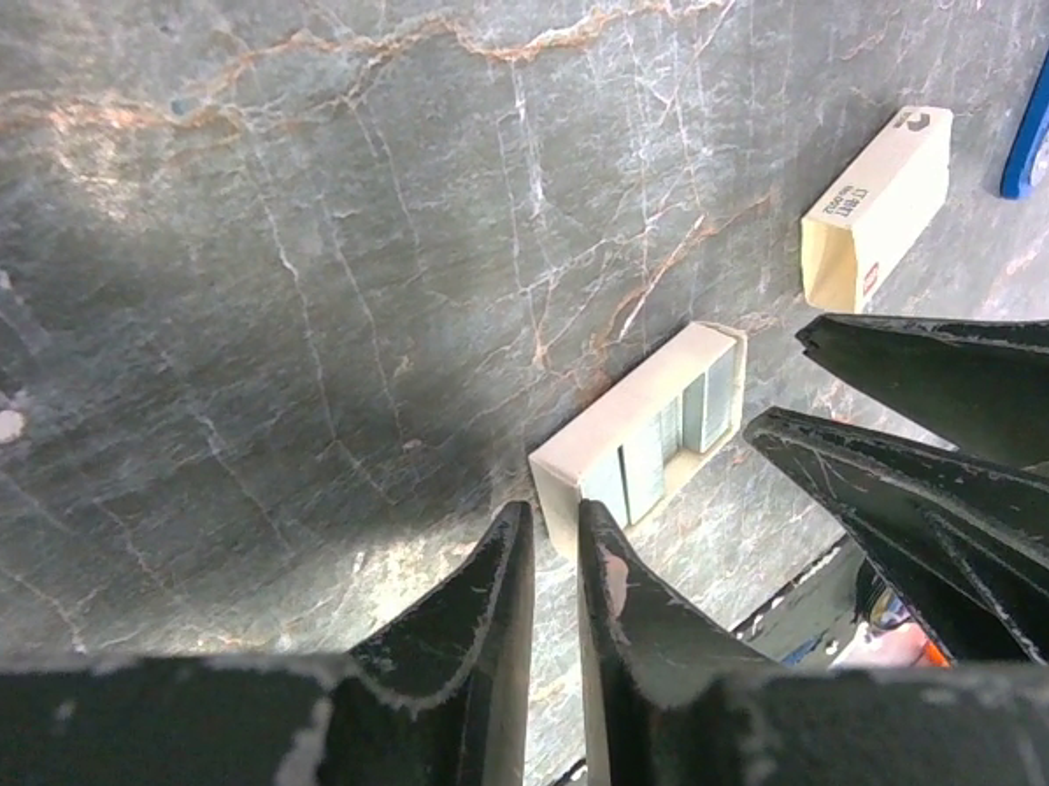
### Give the depth of the box located at [863, 223] relative to the camera. Answer in a sentence.
I'd estimate 19.1 centimetres.

### The box located at [863, 223] — how long is it? Answer in a sentence.
My estimate is 6.2 centimetres.

